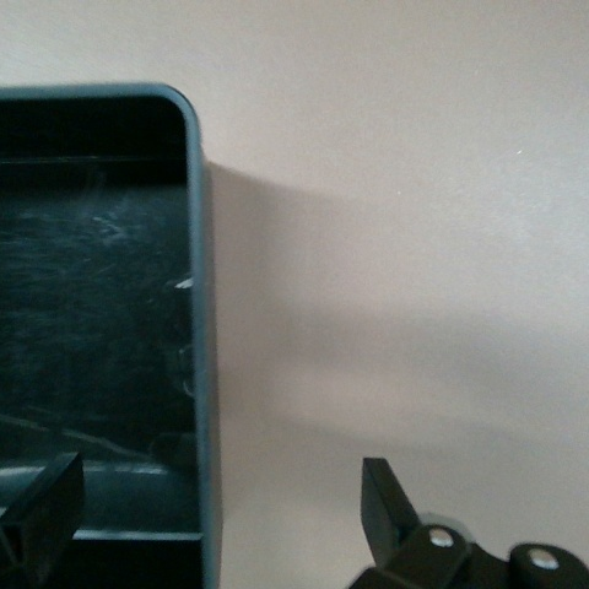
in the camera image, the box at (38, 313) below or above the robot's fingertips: above
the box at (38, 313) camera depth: 10.3 inches
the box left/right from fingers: 4.3 inches to the left
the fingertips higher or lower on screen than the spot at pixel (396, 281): lower
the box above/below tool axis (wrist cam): 1.5 inches up
